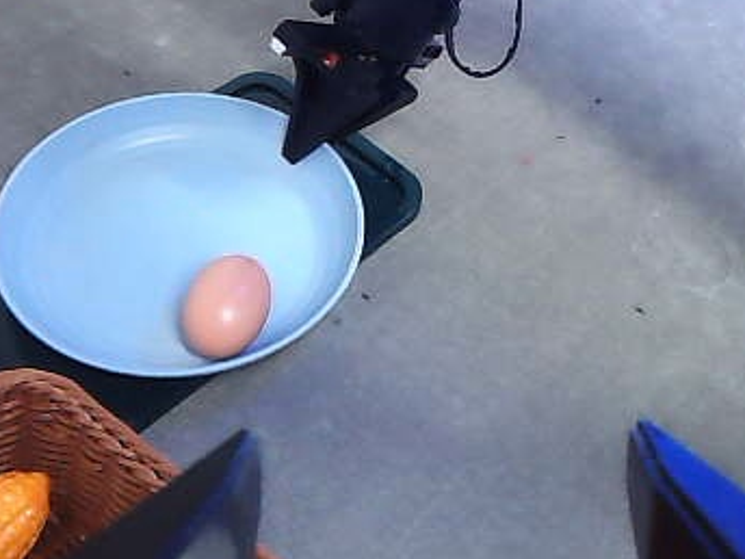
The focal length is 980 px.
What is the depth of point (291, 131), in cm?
59.9
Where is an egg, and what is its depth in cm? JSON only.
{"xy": [226, 304], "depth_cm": 53.0}
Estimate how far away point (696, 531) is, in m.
0.097
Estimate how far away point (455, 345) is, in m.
0.570
